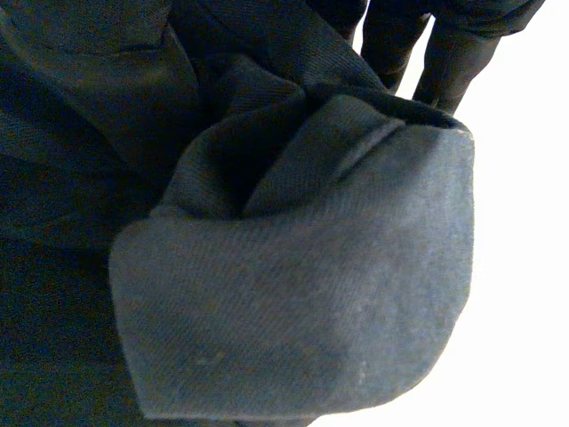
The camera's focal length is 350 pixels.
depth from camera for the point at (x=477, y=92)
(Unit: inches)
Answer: roughly 25 inches
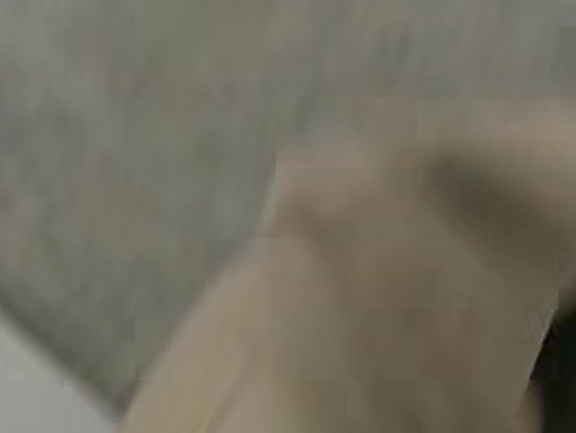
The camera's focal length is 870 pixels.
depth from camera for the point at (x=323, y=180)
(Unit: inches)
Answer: roughly 10 inches
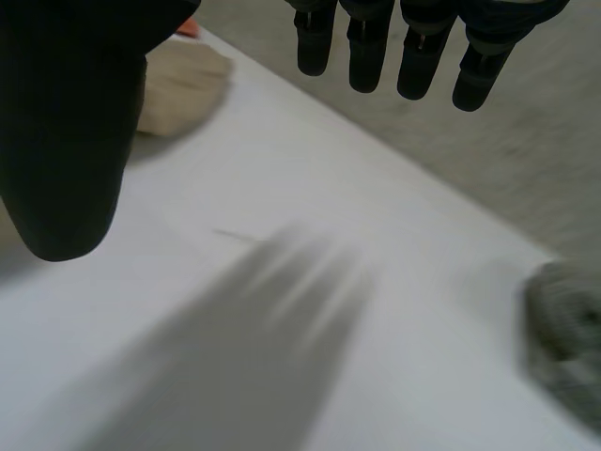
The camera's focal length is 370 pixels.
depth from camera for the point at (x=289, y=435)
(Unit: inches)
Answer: roughly 7 inches
